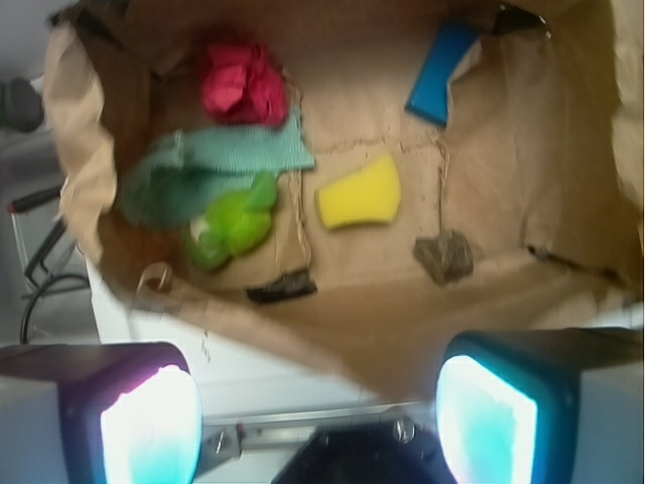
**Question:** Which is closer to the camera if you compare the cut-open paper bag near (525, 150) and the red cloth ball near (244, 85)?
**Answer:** red cloth ball

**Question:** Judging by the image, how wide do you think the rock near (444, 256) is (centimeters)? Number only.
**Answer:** 3.5

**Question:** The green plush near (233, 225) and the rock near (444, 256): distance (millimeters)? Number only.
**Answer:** 139

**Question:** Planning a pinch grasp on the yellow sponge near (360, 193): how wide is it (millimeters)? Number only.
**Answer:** 35

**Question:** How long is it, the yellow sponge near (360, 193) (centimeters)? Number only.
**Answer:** 5.8

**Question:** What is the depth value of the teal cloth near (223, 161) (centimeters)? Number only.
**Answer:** 23.1

